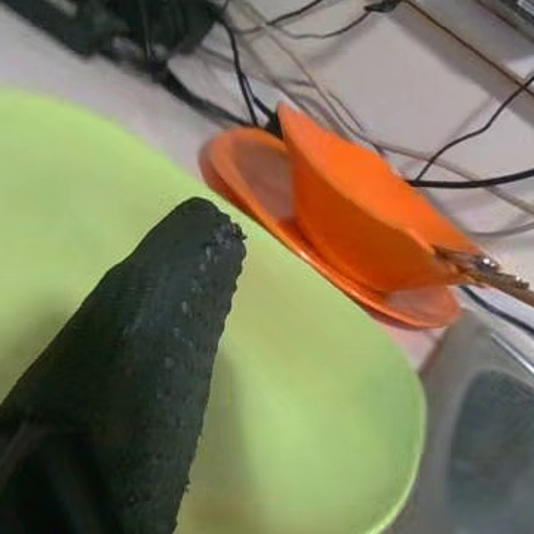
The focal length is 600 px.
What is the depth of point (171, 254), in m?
0.08
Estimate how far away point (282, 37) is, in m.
0.69
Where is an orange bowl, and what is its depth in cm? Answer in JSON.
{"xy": [367, 221], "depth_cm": 35.4}
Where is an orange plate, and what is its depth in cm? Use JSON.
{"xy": [248, 186], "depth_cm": 40.8}
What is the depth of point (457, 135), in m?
0.64
